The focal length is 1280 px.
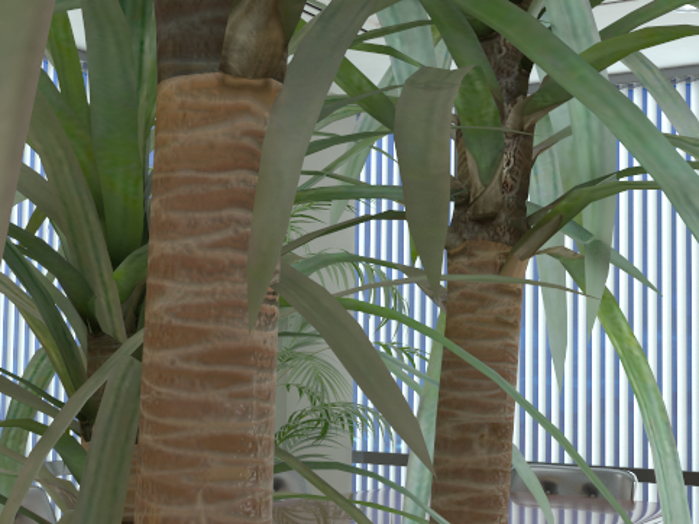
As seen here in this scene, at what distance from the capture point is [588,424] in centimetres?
766

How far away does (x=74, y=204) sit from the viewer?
56 cm

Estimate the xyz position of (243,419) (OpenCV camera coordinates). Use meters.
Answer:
(-0.04, 0.05, 0.43)

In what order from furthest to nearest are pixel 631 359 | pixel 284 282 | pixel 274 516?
pixel 274 516, pixel 631 359, pixel 284 282

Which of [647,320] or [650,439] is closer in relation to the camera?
[650,439]

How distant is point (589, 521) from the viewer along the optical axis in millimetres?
4901

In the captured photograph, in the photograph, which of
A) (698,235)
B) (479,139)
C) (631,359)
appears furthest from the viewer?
(631,359)

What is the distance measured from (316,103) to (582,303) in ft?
24.2

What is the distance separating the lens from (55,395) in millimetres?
6926

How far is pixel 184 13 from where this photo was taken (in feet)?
1.44

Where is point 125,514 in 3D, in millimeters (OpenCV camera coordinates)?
(-105, 118, 589)

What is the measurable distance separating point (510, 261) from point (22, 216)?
631 centimetres

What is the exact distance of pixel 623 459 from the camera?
750 centimetres

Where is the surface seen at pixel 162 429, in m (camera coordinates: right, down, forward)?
(-0.06, 0.06, 0.43)

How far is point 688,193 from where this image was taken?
534 mm

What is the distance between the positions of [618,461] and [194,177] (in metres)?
7.39

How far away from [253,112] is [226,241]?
1.8 inches

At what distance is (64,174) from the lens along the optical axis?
0.55 m

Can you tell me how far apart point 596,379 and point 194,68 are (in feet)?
24.1

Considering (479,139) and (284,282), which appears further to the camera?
(479,139)

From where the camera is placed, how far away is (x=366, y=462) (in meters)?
8.20

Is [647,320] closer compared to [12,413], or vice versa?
[12,413]

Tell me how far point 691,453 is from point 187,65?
7.28 m
